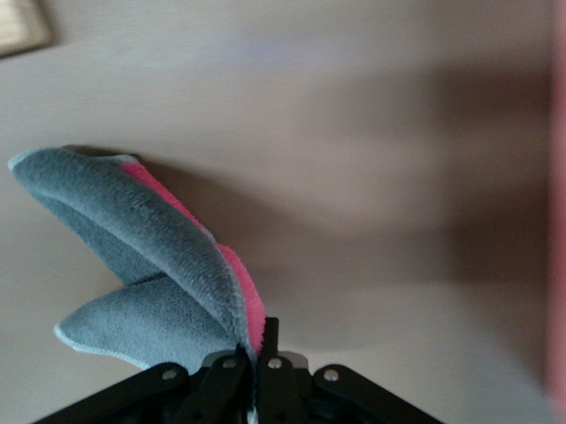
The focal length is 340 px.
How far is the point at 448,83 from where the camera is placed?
6.50 inches

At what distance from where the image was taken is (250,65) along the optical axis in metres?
0.173

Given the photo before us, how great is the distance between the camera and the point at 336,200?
19.6 centimetres

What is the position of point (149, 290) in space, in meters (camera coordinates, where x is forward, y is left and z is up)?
(0.201, 0.080, -0.045)

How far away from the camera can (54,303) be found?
25.4 cm

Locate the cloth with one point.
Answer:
(149, 256)

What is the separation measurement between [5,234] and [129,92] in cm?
14.3

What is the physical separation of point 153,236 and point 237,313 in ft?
0.181

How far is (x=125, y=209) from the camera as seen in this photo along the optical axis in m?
0.164

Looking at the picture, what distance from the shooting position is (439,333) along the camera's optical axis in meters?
0.223

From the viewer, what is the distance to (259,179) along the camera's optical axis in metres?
0.197

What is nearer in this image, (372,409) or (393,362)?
(372,409)

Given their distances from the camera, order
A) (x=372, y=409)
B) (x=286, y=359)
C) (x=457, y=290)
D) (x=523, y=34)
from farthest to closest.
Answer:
(x=457, y=290)
(x=523, y=34)
(x=286, y=359)
(x=372, y=409)

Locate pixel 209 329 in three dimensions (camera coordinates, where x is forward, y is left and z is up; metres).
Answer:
(0.181, 0.040, -0.061)

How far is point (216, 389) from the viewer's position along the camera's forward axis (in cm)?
10.1

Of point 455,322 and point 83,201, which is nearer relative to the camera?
point 83,201

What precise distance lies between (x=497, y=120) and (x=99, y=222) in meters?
0.206

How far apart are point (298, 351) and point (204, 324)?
0.294 ft
